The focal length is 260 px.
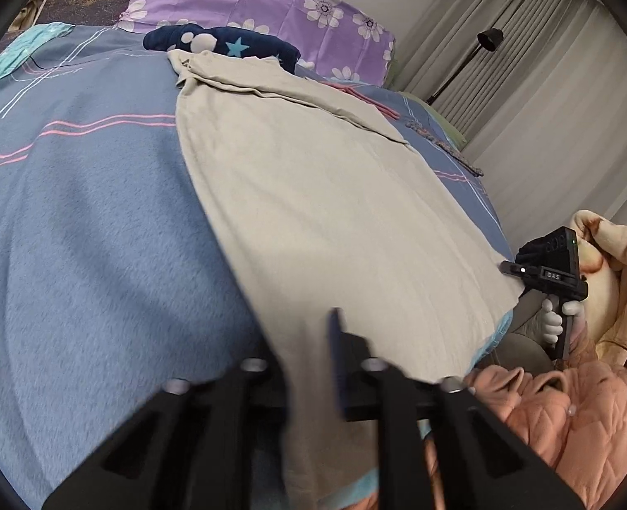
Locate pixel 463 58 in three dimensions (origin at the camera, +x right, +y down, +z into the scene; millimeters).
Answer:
(944, -1234, 1024)

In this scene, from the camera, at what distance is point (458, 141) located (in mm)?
1057

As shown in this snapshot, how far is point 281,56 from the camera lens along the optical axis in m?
0.418

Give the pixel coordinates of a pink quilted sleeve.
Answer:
[566,417]

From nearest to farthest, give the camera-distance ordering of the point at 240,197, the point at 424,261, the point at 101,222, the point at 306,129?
the point at 101,222 < the point at 240,197 < the point at 424,261 < the point at 306,129

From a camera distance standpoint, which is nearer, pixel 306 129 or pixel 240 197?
pixel 240 197

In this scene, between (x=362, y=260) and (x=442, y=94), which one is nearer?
(x=362, y=260)

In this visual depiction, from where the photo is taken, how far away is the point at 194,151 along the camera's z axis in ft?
0.489

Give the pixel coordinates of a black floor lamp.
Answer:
(489, 39)

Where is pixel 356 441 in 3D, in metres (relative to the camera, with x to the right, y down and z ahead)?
(0.017, 0.076, 0.082)

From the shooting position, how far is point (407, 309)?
5.55 inches

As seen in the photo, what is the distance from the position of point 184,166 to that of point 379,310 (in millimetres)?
148

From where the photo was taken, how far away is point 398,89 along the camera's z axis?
1454 mm

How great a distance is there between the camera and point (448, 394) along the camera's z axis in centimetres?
6.1

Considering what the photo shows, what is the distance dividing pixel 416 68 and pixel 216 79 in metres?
1.730

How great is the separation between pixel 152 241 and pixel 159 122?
4.87 inches

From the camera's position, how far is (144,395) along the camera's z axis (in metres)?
0.067

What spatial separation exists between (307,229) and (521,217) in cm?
139.2

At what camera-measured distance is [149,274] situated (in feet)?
0.312
